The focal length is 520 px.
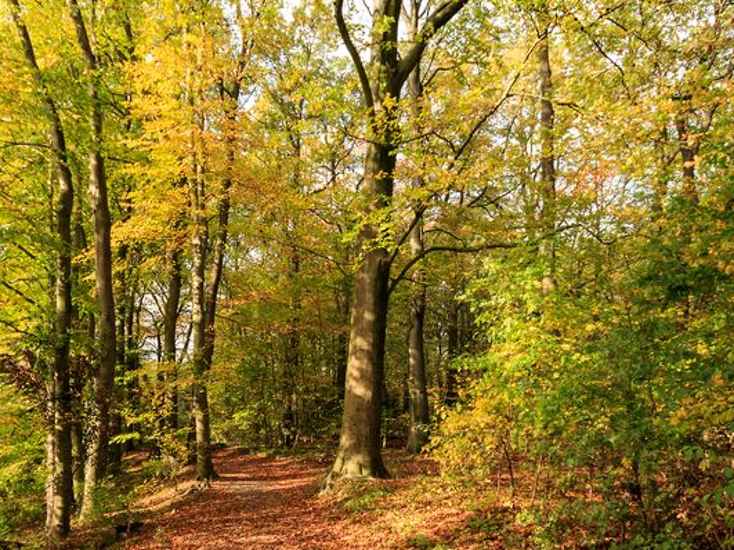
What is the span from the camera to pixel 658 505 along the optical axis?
6.32 m

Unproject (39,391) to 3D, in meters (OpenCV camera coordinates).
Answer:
(-6.97, 2.47, 9.78)

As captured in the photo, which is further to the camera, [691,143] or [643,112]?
[643,112]

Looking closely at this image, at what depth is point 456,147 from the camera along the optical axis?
1224 cm

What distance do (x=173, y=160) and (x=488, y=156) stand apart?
23.4 feet

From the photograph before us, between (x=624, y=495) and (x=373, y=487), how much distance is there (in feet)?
18.9

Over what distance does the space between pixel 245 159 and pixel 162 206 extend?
256 centimetres

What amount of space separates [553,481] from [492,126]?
38.5 feet

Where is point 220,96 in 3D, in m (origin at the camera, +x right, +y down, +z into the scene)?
(-4.23, -4.93, 14.38)

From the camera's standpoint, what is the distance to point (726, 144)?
6.85 m

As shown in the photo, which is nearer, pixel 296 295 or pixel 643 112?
pixel 643 112

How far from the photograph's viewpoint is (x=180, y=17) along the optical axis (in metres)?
11.7

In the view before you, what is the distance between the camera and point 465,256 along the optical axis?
21.6 m

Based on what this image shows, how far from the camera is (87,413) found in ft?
34.9

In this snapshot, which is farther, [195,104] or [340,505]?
[195,104]

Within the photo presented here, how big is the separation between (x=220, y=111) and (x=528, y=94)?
281 inches

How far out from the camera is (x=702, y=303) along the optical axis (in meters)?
5.92

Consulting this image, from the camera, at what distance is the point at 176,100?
12.0 meters

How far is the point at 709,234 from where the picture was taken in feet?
18.2

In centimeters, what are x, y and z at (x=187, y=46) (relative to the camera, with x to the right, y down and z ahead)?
(-448, -550, 1248)

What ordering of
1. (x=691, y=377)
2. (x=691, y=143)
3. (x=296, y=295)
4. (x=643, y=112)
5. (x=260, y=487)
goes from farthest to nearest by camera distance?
(x=296, y=295) > (x=260, y=487) > (x=643, y=112) > (x=691, y=143) > (x=691, y=377)

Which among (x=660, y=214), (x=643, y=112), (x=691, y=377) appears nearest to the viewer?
(x=691, y=377)

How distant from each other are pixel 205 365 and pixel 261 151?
604cm
